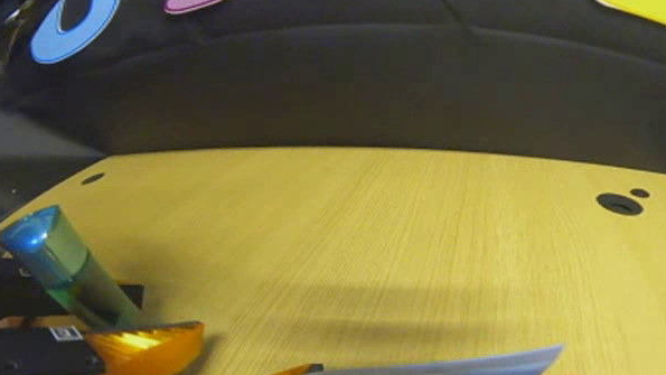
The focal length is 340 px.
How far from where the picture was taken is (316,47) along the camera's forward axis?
1.363 feet

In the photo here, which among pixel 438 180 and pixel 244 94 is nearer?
pixel 438 180

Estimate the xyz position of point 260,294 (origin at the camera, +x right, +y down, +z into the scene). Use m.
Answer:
(-0.055, 0.084, 0.230)

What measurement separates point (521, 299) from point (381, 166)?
27.7 cm

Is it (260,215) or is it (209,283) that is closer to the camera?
(209,283)

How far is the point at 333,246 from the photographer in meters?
0.28

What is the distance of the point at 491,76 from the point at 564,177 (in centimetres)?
17.3

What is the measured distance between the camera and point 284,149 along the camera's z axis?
1.803 feet

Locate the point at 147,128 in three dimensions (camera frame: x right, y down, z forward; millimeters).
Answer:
(-393, -166, 598)

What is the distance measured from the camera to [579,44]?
291mm

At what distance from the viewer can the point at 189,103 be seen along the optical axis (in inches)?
20.92

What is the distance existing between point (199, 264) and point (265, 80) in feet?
1.05

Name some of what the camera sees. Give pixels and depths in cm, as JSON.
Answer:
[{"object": "pale wooden table", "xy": [420, 245], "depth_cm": 26.0}]

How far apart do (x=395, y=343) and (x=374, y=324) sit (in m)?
0.02

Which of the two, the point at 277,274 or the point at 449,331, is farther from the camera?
the point at 277,274

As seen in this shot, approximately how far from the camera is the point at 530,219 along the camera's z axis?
0.27 m

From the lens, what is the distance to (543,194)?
0.32 m

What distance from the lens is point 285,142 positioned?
55.2 centimetres
